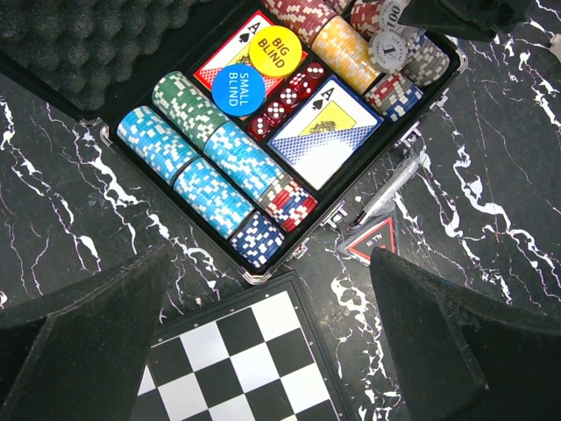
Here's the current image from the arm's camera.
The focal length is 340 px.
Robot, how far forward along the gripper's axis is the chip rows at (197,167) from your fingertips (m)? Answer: 0.142 metres more.
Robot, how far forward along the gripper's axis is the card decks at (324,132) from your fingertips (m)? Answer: 0.181 metres more.
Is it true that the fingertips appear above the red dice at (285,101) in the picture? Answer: No.
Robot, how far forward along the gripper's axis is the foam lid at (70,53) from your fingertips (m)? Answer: 0.166 metres more.
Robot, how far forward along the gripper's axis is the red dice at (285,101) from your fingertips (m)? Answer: 0.208 metres more.
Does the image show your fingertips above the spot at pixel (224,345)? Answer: Yes.
